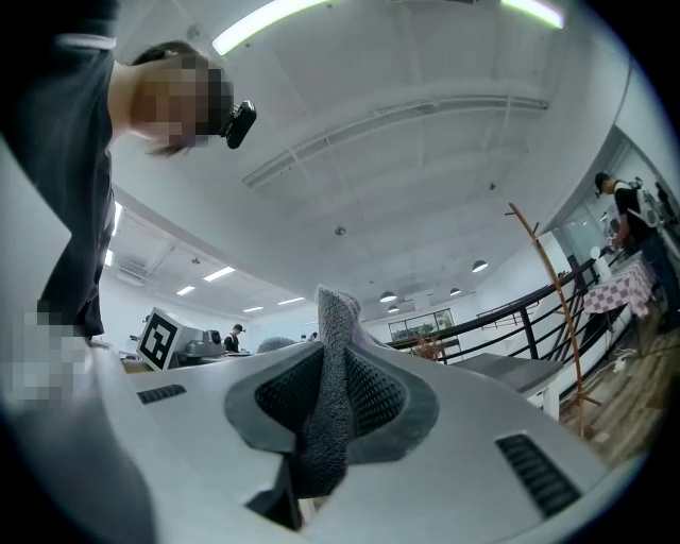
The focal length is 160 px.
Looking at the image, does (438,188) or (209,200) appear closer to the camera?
(209,200)

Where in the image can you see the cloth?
(332, 384)

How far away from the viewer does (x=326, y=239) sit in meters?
4.196

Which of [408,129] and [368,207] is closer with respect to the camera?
[408,129]

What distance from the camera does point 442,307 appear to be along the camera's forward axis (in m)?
6.479

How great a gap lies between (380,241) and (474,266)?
118.86 inches

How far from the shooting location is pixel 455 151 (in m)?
2.197

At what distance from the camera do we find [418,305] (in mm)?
6593

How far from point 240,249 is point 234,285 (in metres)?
3.939

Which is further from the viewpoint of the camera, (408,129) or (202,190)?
(408,129)

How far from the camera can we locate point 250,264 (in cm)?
217.3

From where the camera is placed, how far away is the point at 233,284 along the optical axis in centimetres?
503.6

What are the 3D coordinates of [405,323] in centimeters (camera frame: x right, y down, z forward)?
(309.6, 256.8, 669.1)

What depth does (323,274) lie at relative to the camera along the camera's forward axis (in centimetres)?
453.4

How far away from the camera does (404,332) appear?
6.534 m

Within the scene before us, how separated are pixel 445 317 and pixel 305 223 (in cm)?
707.2

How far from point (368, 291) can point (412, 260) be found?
2.250 meters

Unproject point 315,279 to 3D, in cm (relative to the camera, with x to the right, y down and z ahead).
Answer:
(-54.3, 34.4, 405.7)
